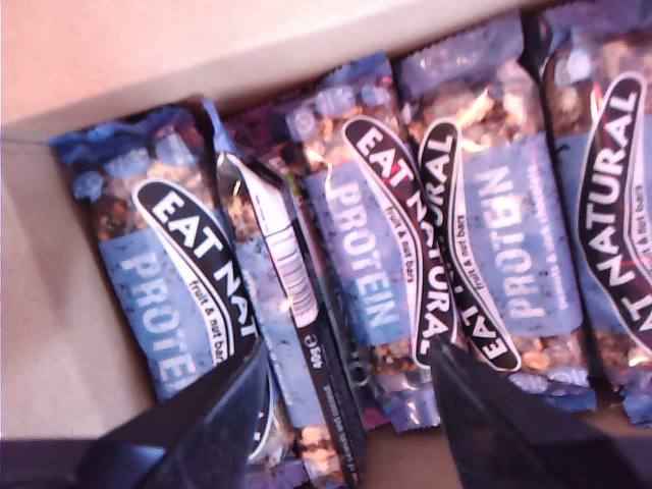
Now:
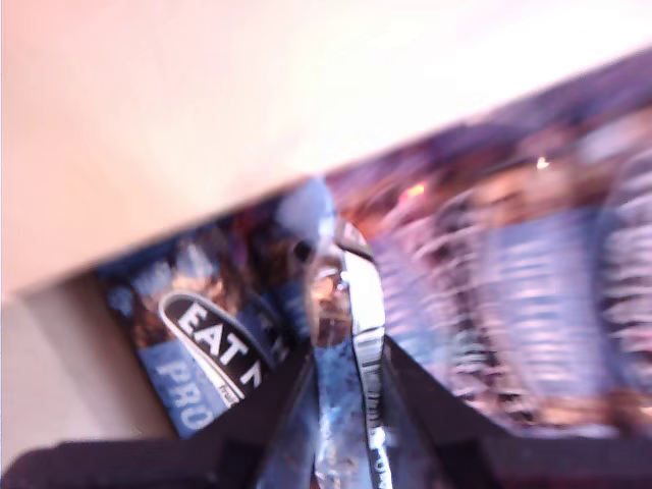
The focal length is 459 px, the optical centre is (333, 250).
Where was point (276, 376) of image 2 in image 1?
on the gripper
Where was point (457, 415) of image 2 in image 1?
on the gripper
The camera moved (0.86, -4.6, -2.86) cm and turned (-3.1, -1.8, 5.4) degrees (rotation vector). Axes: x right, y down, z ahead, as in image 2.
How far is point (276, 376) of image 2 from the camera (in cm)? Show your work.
Same point in image 1: it moves with the camera, so can't triangulate
Depth by eye ≈ 10.5 cm
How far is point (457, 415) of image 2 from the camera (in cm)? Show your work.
Same point in image 1: it moves with the camera, so can't triangulate
Depth by eye ≈ 8.6 cm
